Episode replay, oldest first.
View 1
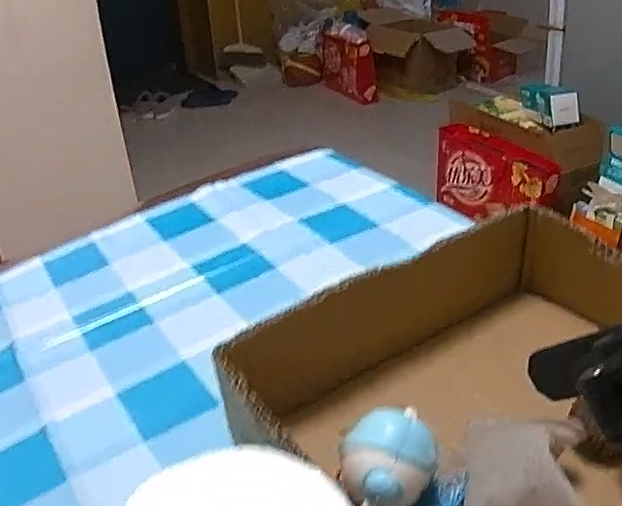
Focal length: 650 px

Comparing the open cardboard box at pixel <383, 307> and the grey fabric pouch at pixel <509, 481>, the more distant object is the open cardboard box.
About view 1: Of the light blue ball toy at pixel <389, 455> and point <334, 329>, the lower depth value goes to the light blue ball toy at pixel <389, 455>.
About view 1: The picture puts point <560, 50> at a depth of 82.1 inches.
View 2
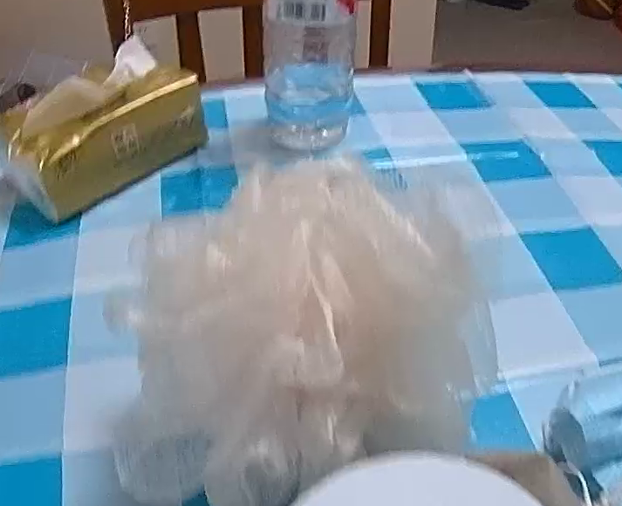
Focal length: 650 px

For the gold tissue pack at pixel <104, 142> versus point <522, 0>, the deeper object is point <522, 0>.
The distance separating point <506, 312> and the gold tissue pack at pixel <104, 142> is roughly 10.8 inches.
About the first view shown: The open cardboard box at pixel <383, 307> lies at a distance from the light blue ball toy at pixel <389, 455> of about 4.7 inches.
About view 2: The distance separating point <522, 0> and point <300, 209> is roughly 134.2 inches.
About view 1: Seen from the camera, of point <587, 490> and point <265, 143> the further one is point <265, 143>.
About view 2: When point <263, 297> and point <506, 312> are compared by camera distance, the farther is point <506, 312>.
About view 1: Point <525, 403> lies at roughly 14.3 inches from the camera.
